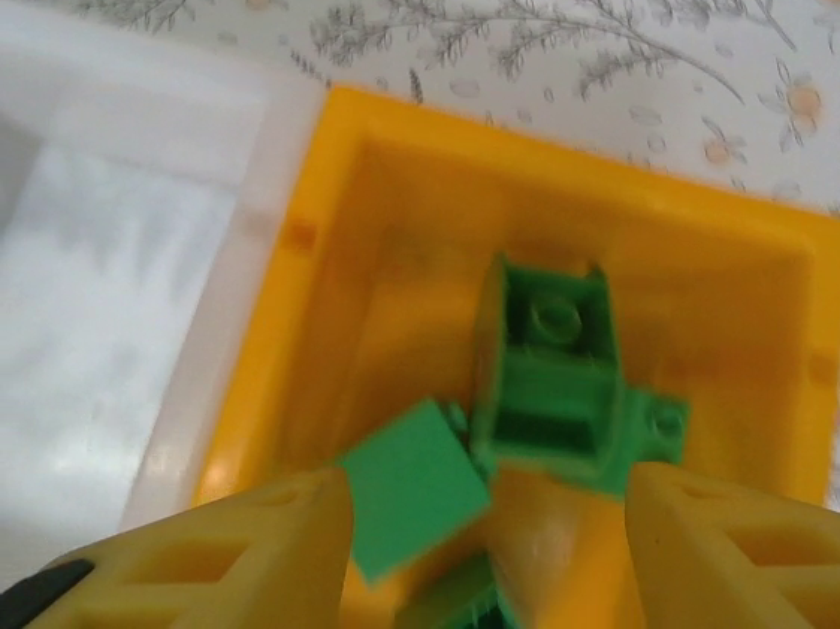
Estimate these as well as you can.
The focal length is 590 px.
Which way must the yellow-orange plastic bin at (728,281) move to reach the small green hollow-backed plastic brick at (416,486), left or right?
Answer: Left.
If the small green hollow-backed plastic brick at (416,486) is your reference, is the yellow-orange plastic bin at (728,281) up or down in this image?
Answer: Up.
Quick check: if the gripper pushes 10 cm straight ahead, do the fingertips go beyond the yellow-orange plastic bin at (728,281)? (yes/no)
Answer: Yes.
